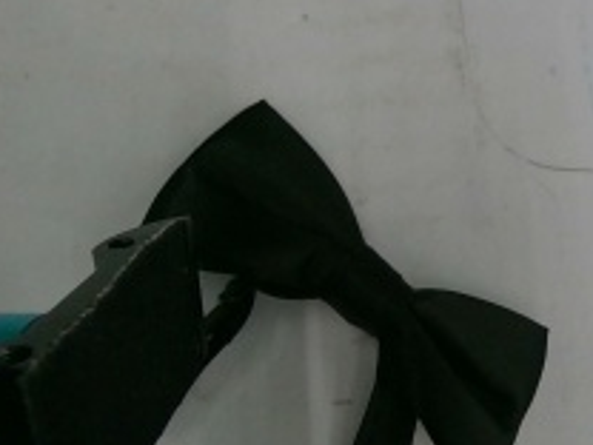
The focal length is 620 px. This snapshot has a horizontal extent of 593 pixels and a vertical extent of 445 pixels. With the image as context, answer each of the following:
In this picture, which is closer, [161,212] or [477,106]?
[161,212]

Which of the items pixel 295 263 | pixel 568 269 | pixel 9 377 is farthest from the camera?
pixel 568 269

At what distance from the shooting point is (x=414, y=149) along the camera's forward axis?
16.1 cm

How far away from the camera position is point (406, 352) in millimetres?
140

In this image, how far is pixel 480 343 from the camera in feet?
0.46

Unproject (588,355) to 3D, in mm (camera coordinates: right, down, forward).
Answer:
(78, 36, 155)

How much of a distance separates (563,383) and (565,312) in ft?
0.06

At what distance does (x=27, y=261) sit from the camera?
153 mm

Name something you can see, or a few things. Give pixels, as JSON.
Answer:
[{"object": "black bow tie", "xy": [349, 269]}]

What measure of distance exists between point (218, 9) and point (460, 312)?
9.7 centimetres

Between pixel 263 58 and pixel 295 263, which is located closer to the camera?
pixel 295 263

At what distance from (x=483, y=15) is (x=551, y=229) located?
63mm

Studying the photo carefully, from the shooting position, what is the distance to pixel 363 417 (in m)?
0.15

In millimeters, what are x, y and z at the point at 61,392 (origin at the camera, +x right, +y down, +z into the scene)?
(-24, 17, 69)

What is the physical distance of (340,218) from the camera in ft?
0.47

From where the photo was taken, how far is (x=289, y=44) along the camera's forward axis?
0.16m

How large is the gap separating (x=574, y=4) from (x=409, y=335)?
109 millimetres

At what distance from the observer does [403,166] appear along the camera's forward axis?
16.0 cm
